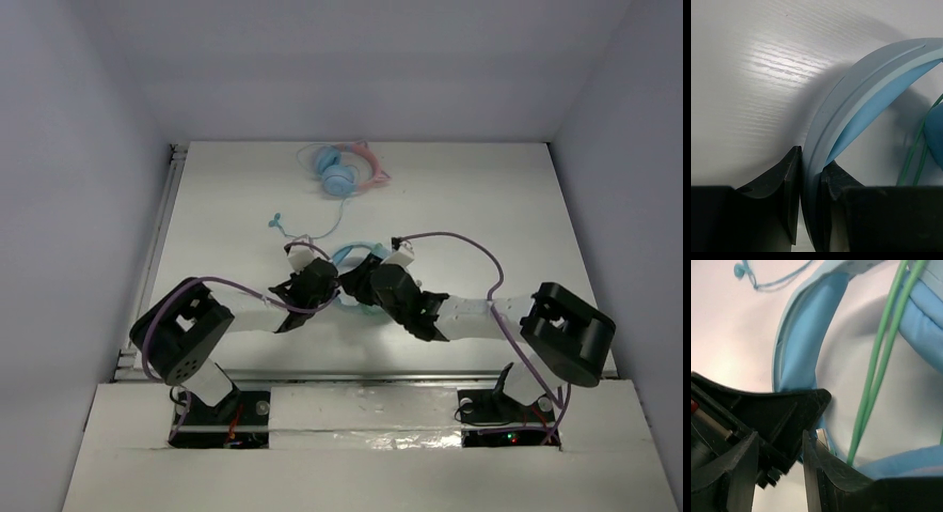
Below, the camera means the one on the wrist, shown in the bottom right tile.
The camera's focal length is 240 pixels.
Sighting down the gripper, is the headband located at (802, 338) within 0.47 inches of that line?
No
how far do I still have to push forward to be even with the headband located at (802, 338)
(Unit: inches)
About 2.8 inches
